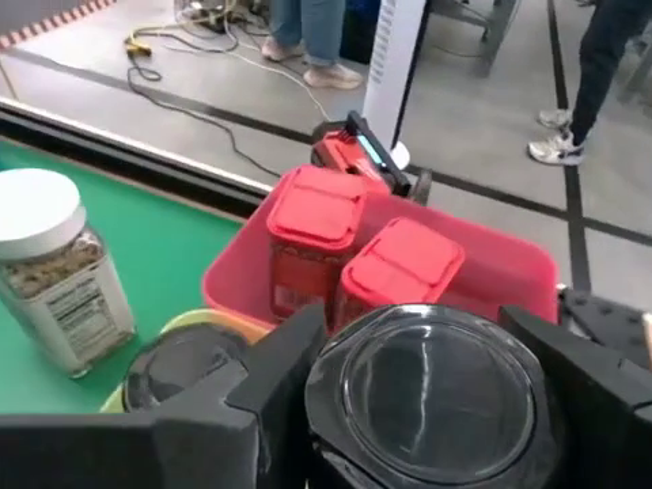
Length of the straight line joining pixel (360,102) and pixel (338,290)? Use centimeters. A rough figure will do. -> 208
Is pixel (417,401) less than 20 cm from the camera? -> yes
What is the Euclidean distance between pixel (68,329) and pixel (527,357)? Use centimeters. A rough figure will do. -> 23
What's the distance from my viewpoint to pixel (116,61)? Use centimeters. A rough figure will do. -> 216
From this vantage point, how far off is pixel (527,357)? Use centimeters. A rough figure will do. -> 8
Along the viewing direction, how far away is pixel (598,337)? Use centimeters. A rough figure will do. -> 28
